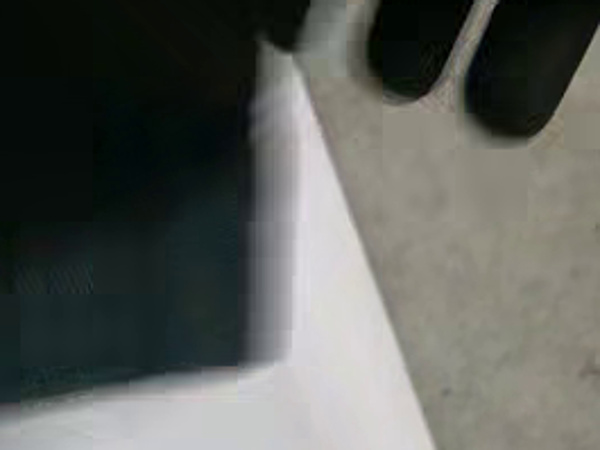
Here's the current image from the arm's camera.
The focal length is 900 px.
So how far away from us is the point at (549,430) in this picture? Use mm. 527 mm
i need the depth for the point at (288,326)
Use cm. 40.2 cm
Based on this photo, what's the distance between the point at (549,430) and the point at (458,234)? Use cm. 12.9 cm
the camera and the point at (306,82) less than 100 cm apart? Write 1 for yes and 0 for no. 1
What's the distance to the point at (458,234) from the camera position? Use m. 0.539 m
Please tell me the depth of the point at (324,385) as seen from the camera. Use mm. 419 mm
